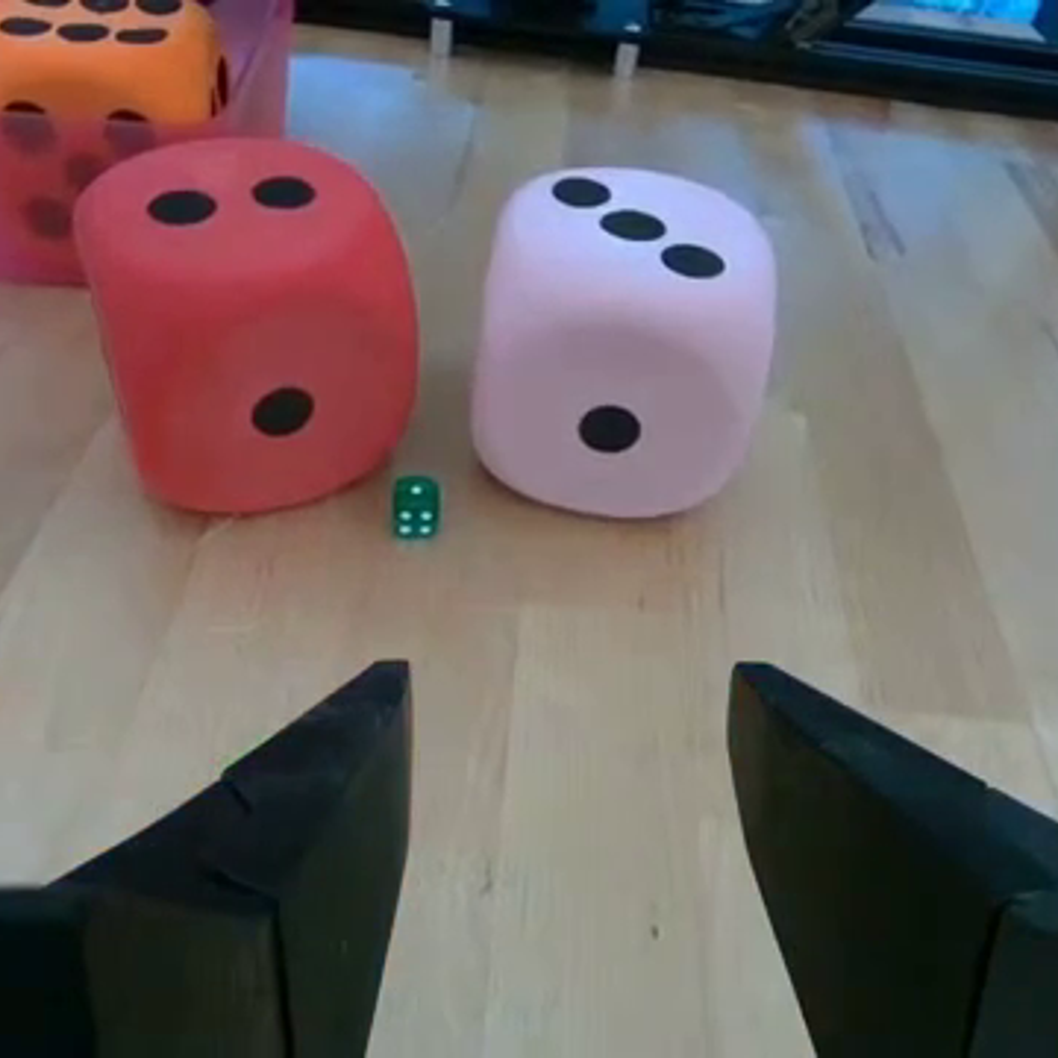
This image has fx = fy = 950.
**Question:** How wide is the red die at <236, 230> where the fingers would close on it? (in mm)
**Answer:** 82 millimeters wide.

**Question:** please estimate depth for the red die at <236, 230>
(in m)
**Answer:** About 0.246 meters.

